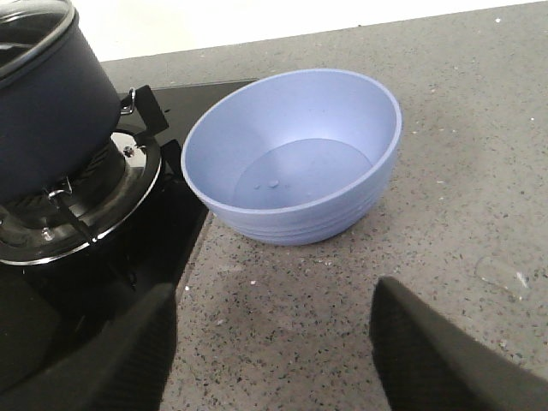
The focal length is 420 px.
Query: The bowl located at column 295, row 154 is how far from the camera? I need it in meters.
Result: About 0.354 meters
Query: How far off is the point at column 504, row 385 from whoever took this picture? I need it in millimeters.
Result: About 66 millimeters
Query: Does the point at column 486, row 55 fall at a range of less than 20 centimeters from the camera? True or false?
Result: False
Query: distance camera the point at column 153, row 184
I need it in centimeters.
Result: About 38.3 centimeters
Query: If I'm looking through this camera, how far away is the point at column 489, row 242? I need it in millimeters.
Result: About 271 millimeters
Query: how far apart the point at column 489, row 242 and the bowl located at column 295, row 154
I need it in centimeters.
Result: About 16.0 centimeters
